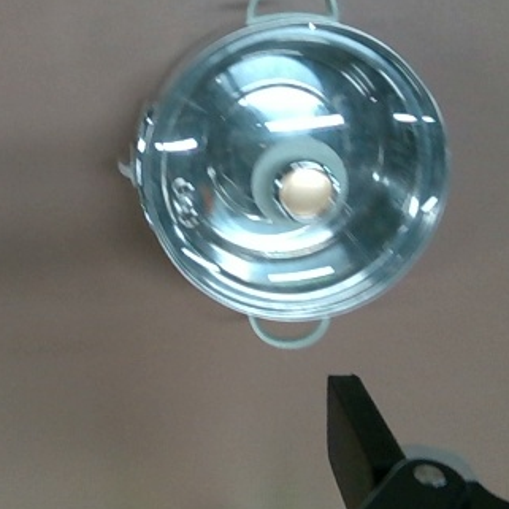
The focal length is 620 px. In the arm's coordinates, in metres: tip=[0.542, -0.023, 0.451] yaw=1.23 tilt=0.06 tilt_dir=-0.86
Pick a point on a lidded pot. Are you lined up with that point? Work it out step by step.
Lidded pot: pixel (292, 186)
Spot straight below the gripper: (184, 160)
Gap right in the image ≈ 0.078 m
Gap up in the image ≈ -0.002 m
Image right, in the arm's axes = (cos(yaw), sin(yaw)) = (cos(1.23), sin(1.23)) = (0.334, 0.942)
Image up, in the arm's axes = (-sin(yaw), cos(yaw)) = (-0.942, 0.334)
Move = gap right · image right + gap up · image up = 0.078 · (0.334, 0.942) + (-0.002) · (-0.942, 0.334) = (0.028, 0.073) m
Target = tip + move = (0.542, -0.023) + (0.028, 0.073) = (0.570, 0.050) m
Length of the move = √(0.028² + 0.073²) = 0.078 m
Lined up (within 0.02 m)? 0.078 ≥ 0.02, so no
